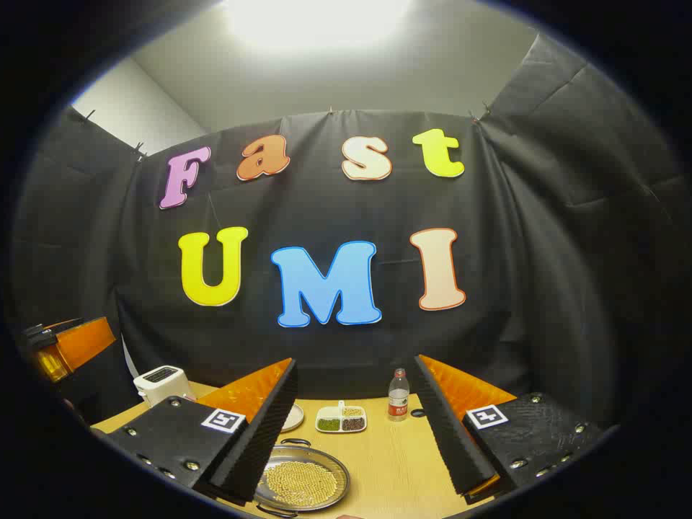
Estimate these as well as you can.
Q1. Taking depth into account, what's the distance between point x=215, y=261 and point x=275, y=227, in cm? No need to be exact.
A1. ~27 cm

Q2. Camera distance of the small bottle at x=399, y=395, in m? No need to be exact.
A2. ~0.55 m

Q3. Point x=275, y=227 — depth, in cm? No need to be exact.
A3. ~79 cm

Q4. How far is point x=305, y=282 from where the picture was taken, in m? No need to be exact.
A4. ~0.76 m

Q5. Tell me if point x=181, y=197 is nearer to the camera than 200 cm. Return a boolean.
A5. True

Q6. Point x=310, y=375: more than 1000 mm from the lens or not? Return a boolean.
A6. False

